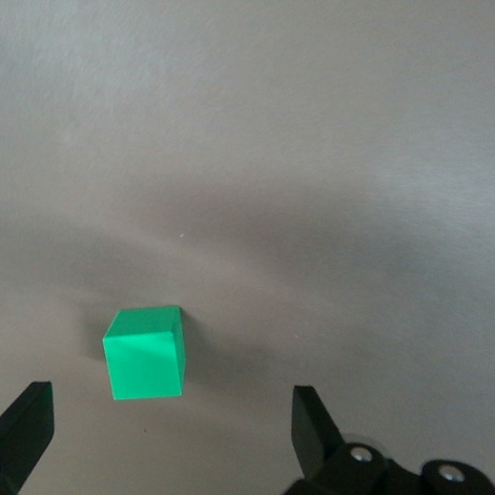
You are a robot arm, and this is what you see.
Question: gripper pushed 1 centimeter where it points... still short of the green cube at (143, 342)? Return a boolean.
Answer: true

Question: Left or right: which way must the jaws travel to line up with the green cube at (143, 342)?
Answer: left

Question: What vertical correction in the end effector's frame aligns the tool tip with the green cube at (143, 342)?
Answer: 0.9 inches up

